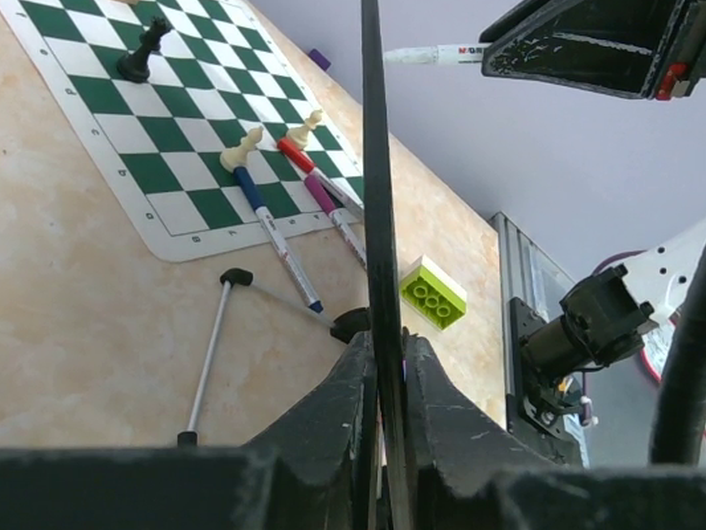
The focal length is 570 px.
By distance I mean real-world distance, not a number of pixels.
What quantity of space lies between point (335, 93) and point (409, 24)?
0.146 metres

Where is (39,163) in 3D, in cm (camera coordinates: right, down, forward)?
(-19.6, -6.3, 37.0)

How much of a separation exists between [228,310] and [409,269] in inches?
9.22

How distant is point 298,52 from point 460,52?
50.8 cm

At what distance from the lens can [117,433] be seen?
0.300 m

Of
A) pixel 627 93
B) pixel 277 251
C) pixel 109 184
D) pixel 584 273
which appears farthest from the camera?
pixel 584 273

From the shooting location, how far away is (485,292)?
703 mm

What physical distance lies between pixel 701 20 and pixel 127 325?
13.12 inches

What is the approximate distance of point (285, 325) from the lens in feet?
1.412

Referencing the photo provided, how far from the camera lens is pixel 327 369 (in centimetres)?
43.4

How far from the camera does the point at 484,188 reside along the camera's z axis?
2.922 feet

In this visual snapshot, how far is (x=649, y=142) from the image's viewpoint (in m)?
0.800

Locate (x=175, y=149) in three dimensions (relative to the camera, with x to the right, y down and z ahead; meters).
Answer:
(-0.140, -0.092, 0.465)

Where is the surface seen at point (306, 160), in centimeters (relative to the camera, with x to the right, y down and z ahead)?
(-4.5, -10.2, 57.1)

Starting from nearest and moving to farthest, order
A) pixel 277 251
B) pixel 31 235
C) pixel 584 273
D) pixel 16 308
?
pixel 16 308, pixel 31 235, pixel 277 251, pixel 584 273

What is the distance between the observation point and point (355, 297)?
512mm

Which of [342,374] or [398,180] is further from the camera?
[398,180]

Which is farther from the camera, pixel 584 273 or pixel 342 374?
pixel 584 273

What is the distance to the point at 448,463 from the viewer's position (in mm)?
71

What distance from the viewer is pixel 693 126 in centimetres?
77.4

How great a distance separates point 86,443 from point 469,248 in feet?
1.812

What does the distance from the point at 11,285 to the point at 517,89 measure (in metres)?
0.685

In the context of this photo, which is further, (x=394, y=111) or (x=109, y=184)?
(x=394, y=111)
